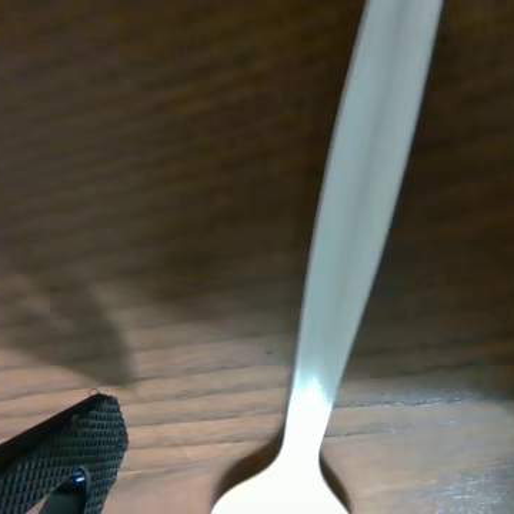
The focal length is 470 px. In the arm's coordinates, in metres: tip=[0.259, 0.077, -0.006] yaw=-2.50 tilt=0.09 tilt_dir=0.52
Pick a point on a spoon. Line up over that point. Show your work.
Spoon: at (391, 54)
Going straight down, the gripper lands at: (325, 407)
Gap right in the picture ~ 0.009 m
Gap up in the picture ~ 0.069 m
Picture right, in the arm's axes = (cos(yaw), sin(yaw)) = (cos(-2.50), sin(-2.50)) = (-0.801, -0.598)
Picture up, in the arm's axes = (-sin(yaw), cos(yaw)) = (0.598, -0.801)
Move = gap right * picture right + gap up * picture up = 0.009 * (-0.801, -0.598) + 0.069 * (0.598, -0.801) = (0.034, -0.061) m
New position = tip + move = (0.259, 0.077) + (0.034, -0.061) = (0.293, 0.016) m
Length of the move = sqrt(0.034**2 + (-0.061)**2) = 0.070 m
Already lined up (within 0.02 m)? 0.070 >= 0.02, so no
